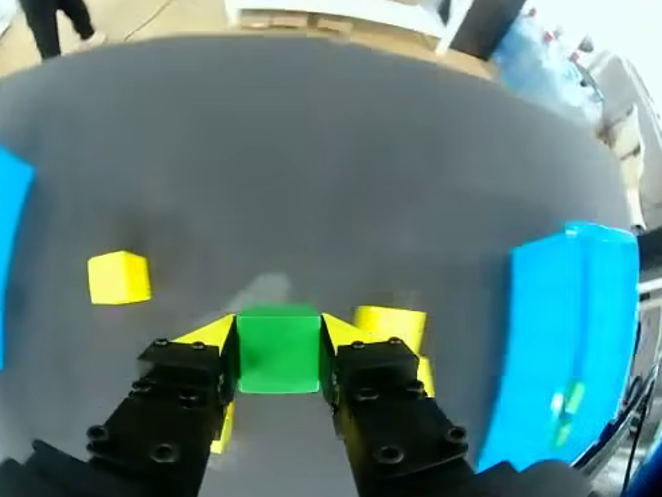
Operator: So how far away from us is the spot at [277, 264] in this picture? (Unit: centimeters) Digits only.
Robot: 17.7
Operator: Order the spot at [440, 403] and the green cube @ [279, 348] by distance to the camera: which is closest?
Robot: green cube @ [279, 348]
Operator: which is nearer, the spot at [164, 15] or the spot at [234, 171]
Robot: spot at [234, 171]
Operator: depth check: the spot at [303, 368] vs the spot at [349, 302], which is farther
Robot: spot at [349, 302]
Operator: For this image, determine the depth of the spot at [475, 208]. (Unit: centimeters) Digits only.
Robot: 20.3
